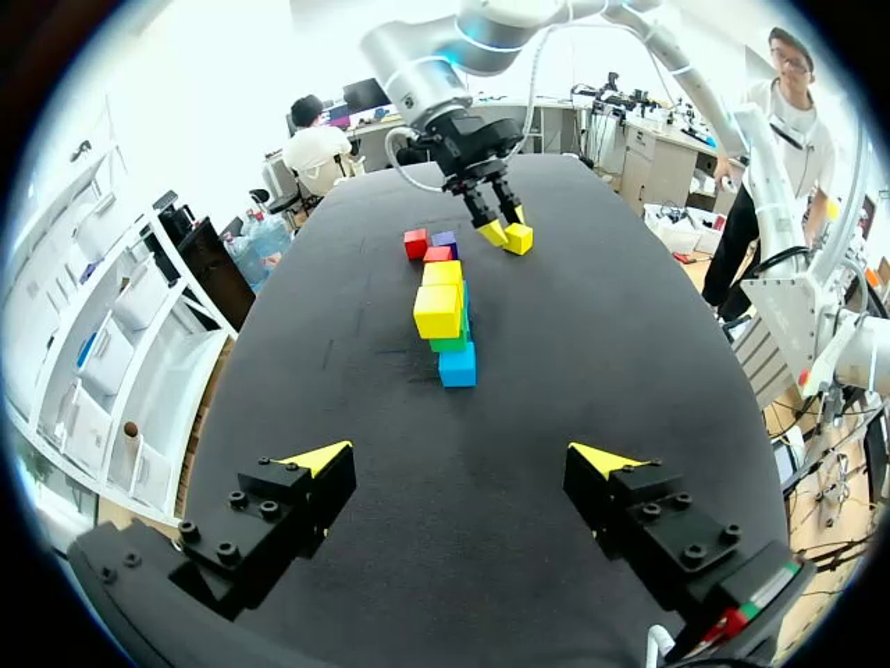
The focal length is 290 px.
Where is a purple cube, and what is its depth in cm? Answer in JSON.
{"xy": [447, 237], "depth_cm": 37.6}
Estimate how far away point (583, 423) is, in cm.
23.2
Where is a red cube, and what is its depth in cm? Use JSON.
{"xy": [415, 240], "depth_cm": 38.3}
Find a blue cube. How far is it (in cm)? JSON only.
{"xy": [455, 365], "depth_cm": 24.9}
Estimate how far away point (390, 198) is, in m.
0.564
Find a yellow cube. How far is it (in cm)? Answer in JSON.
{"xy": [437, 305], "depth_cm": 21.1}
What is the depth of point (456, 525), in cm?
19.1
